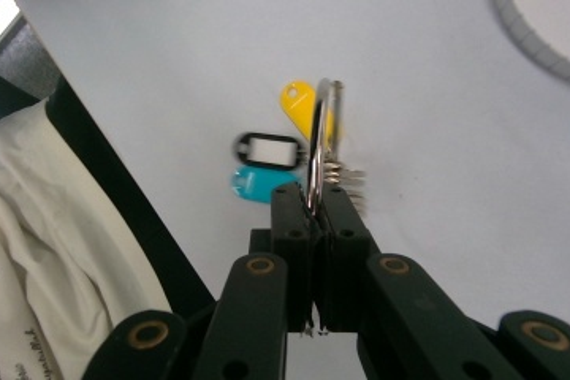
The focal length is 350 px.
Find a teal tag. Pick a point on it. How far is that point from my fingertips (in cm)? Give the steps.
Where the fingertips would meet: pixel (303, 209), depth: about 11.2 cm
Teal tag: pixel (258, 186), depth: about 22.2 cm
Ahead = object depth - fingertip depth = 22.2 - 11.2 = 11.0 cm
Right of the fingertips: about -2.0 cm
Down from the fingertips: about -0.9 cm
Straight-line distance = sqrt(ahead^2 + right^2 + down^2) = sqrt(11.0^2 + (-2.0)^2 + (-0.9)^2) = 11.2 cm
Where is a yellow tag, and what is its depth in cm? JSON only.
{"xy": [301, 106], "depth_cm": 21.5}
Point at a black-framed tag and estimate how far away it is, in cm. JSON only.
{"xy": [269, 151], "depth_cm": 22.1}
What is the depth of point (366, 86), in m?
0.208
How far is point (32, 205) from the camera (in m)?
0.337
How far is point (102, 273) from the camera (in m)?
0.316
